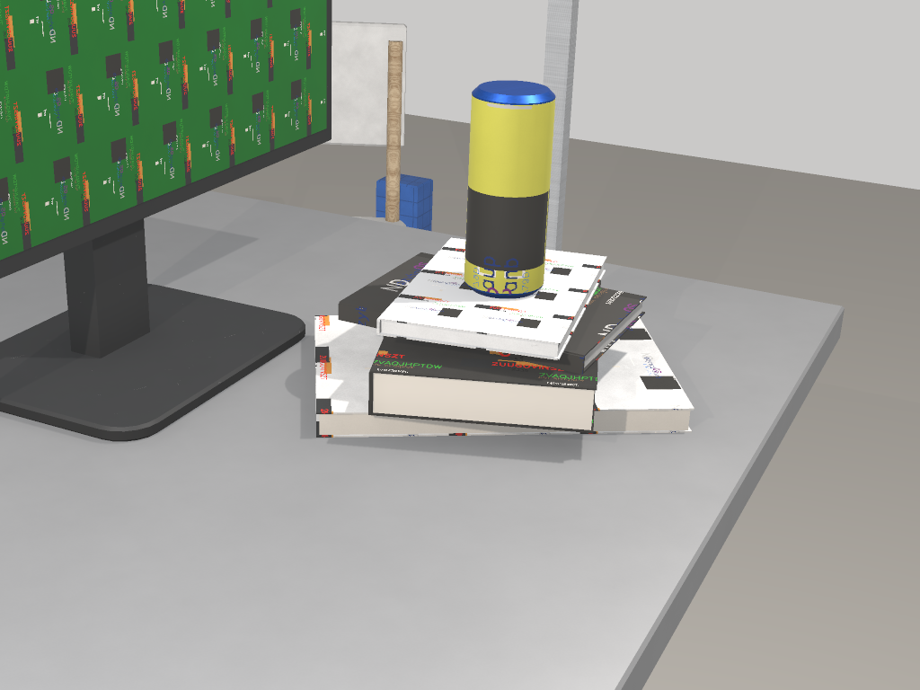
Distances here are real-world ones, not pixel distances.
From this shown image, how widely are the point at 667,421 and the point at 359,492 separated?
0.701 feet

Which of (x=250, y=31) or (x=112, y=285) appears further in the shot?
(x=250, y=31)

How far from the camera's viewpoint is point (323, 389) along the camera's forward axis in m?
0.882

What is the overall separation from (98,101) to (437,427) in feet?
0.972

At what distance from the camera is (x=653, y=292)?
1121 millimetres

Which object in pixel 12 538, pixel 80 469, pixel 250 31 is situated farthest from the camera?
pixel 250 31

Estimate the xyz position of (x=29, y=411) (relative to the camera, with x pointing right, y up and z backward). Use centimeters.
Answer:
(-27.1, -4.2, -85.9)

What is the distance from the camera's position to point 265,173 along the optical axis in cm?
469.5

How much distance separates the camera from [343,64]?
264.3 centimetres

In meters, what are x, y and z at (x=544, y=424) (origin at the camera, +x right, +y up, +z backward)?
(0.052, -0.049, -0.841)

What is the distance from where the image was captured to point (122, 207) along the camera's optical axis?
90.5cm

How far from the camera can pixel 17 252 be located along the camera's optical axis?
821 millimetres

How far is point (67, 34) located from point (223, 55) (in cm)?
16.7

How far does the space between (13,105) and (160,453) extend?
22.2 cm

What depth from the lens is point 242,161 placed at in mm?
1025

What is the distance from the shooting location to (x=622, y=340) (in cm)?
97.8
